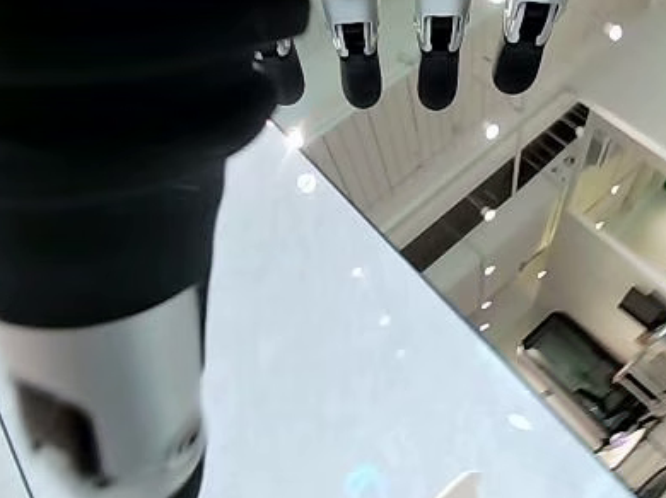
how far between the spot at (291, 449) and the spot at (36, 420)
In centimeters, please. Just about 78.6 centimetres.
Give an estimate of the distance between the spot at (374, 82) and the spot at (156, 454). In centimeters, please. Roughly 15.3 centimetres in a straight line.
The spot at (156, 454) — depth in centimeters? Its depth is about 7.5 centimetres.
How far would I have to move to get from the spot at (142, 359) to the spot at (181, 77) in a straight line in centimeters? Roughly 3.4 centimetres in a straight line.
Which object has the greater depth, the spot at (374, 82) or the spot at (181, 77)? The spot at (374, 82) is deeper.
